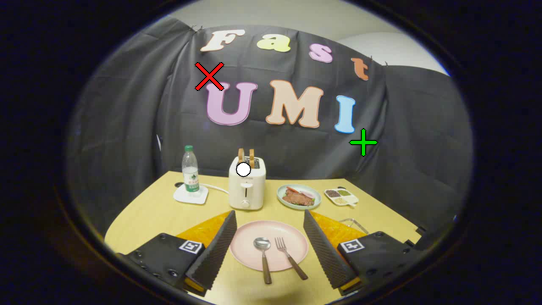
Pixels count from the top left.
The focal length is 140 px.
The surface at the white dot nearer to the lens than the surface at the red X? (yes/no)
Yes
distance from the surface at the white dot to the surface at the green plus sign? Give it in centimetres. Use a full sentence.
The straight-line distance between the surface at the white dot and the surface at the green plus sign is 96 cm.
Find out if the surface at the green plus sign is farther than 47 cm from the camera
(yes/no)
Yes
